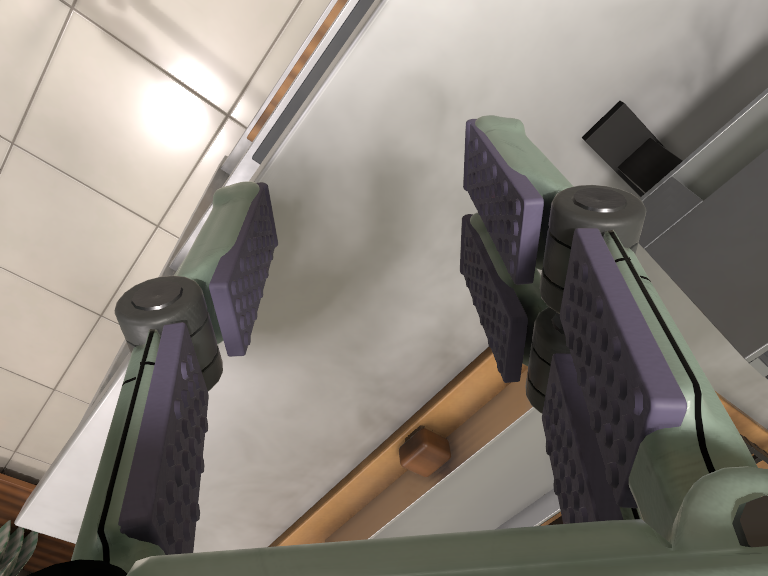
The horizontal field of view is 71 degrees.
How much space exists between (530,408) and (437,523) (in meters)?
0.171

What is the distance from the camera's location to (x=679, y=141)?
0.288 meters

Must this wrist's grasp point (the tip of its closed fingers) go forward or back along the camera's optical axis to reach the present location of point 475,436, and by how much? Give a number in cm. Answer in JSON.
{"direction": "forward", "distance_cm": 24.0}

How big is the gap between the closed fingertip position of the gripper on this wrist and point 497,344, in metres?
0.039

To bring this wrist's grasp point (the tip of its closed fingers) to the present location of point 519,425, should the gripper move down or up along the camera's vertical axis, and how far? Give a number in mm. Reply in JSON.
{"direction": "down", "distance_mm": 111}

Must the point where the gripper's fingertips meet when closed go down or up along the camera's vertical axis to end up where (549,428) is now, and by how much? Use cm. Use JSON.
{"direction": "down", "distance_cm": 3.8}

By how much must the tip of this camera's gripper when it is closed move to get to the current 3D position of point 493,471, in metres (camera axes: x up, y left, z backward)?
(-0.154, -0.088, -0.287)

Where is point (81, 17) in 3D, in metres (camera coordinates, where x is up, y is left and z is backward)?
(0.474, 0.530, -0.942)

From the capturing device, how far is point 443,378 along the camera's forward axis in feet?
1.235

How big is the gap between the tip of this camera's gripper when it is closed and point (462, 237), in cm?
3.1

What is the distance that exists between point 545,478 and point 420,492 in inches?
4.25

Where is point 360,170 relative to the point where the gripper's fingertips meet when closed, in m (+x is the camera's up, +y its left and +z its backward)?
(0.051, 0.009, -0.158)

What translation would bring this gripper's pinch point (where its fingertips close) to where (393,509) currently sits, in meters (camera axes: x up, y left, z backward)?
(-0.178, -0.010, -0.274)

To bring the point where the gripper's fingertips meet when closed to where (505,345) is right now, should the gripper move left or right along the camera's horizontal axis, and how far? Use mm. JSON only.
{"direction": "right", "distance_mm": 29}

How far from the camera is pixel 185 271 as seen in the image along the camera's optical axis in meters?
0.104

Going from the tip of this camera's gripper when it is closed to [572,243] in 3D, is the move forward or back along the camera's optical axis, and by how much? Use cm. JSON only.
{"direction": "back", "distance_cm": 4.4}

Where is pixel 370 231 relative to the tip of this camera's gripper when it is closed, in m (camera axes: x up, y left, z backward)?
(0.020, 0.004, -0.178)

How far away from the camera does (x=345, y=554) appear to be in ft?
0.143

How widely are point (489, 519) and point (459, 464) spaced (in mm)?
117

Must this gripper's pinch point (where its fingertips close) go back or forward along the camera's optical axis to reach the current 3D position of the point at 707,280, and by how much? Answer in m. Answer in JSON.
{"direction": "forward", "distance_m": 0.069}
